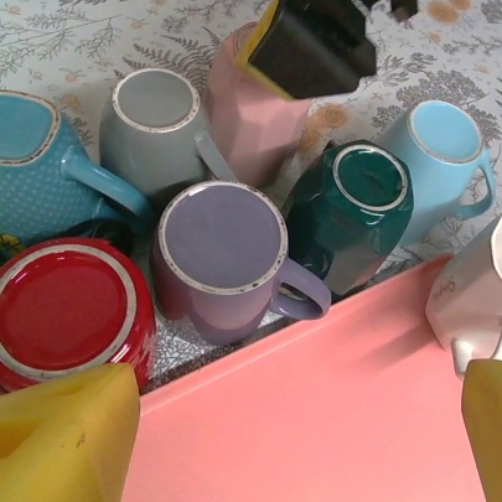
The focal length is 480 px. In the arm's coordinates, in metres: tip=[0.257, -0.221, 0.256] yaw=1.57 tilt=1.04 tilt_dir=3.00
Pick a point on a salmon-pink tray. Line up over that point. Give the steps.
Salmon-pink tray: pixel (339, 409)
Where the gripper would land: (208, 472)
Offset right in the picture: about 0.083 m
Offset up in the picture: about 0.038 m
Picture right, in the arm's axes = (cos(yaw), sin(yaw)) = (cos(1.57), sin(1.57)) = (0.001, 1.000)
Picture up, in the arm's axes = (-sin(yaw), cos(yaw)) = (-1.000, 0.001)
Move = offset right * picture right + offset up * picture up = 0.083 * (0.001, 1.000) + 0.038 * (-1.000, 0.001) = (-0.038, 0.083) m
Target = tip + move = (0.257, -0.221) + (-0.038, 0.083) = (0.219, -0.138) m
Distance to move = sqrt((-0.038)^2 + 0.083^2) = 0.091 m
Lined up before the move (within 0.02 m)? 0.091 >= 0.02, so no
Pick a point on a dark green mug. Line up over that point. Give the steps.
Dark green mug: pixel (350, 206)
Where the gripper would land: (208, 472)
Offset right in the picture: about 0.060 m
Offset up in the picture: about 0.127 m
Picture right, in the arm's axes = (cos(yaw), sin(yaw)) = (cos(1.57), sin(1.57)) = (0.001, 1.000)
Picture up, in the arm's axes = (-sin(yaw), cos(yaw)) = (-1.000, 0.001)
Move = offset right * picture right + offset up * picture up = 0.060 * (0.001, 1.000) + 0.127 * (-1.000, 0.001) = (-0.127, 0.060) m
Target = tip + move = (0.257, -0.221) + (-0.127, 0.060) = (0.130, -0.161) m
Distance to move = sqrt((-0.127)^2 + 0.060^2) = 0.140 m
Lined up before the move (within 0.02 m)? 0.140 >= 0.02, so no
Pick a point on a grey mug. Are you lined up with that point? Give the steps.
Grey mug: pixel (156, 144)
Where the gripper would land: (208, 472)
Offset right in the picture: about -0.053 m
Offset up in the picture: about 0.165 m
Picture right, in the arm's axes = (cos(yaw), sin(yaw)) = (cos(1.57), sin(1.57)) = (0.001, 1.000)
Picture up, in the arm's axes = (-sin(yaw), cos(yaw)) = (-1.000, 0.001)
Move = offset right * picture right + offset up * picture up = -0.053 * (0.001, 1.000) + 0.165 * (-1.000, 0.001) = (-0.165, -0.053) m
Target = tip + move = (0.257, -0.221) + (-0.165, -0.053) = (0.092, -0.274) m
Distance to move = sqrt((-0.165)^2 + (-0.053)^2) = 0.173 m
Lined up (within 0.02 m)? 0.173 >= 0.02, so no
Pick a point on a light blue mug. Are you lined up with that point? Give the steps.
Light blue mug: pixel (434, 136)
Where the gripper would land: (208, 472)
Offset right in the picture: about 0.128 m
Offset up in the picture: about 0.196 m
Picture right, in the arm's axes = (cos(yaw), sin(yaw)) = (cos(1.57), sin(1.57)) = (0.001, 1.000)
Picture up, in the arm's axes = (-sin(yaw), cos(yaw)) = (-1.000, 0.001)
Move = offset right * picture right + offset up * picture up = 0.128 * (0.001, 1.000) + 0.196 * (-1.000, 0.001) = (-0.196, 0.128) m
Target = tip + move = (0.257, -0.221) + (-0.196, 0.128) = (0.061, -0.093) m
Distance to move = sqrt((-0.196)^2 + 0.128^2) = 0.234 m
Lined up (within 0.02 m)? 0.234 >= 0.02, so no
